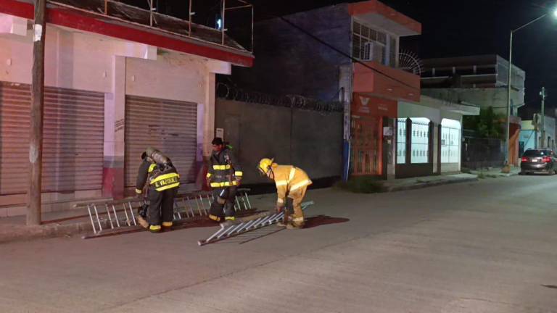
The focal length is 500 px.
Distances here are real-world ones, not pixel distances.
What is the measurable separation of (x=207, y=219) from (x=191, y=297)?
5.56m

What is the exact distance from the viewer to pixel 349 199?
15750 mm

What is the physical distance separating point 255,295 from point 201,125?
352 inches

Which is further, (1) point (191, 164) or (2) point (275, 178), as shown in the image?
(1) point (191, 164)

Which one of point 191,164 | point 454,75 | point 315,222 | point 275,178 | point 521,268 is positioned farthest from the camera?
point 454,75

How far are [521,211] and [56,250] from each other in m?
11.2

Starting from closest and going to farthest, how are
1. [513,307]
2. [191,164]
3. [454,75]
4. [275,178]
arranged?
[513,307] → [275,178] → [191,164] → [454,75]

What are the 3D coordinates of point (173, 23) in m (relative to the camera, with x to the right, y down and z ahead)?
(-2.74, -3.48, 13.03)

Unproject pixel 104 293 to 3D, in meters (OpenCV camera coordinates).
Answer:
(-1.91, 1.50, 5.45)

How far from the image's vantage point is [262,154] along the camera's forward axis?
15.9 m

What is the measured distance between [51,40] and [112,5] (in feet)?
6.07

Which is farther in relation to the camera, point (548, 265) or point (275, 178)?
point (275, 178)

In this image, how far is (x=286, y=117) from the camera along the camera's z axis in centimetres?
1689

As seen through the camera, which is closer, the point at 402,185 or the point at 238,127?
the point at 238,127

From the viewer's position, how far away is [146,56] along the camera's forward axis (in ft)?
38.1

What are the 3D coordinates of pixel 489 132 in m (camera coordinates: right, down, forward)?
(15.86, -1.83, 37.56)

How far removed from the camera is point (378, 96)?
21.8m

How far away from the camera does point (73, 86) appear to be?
427 inches

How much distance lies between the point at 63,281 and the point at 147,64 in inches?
295

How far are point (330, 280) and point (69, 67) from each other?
7707 mm

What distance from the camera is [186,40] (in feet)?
39.9

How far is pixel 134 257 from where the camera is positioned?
728 centimetres

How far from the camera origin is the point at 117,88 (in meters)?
11.6
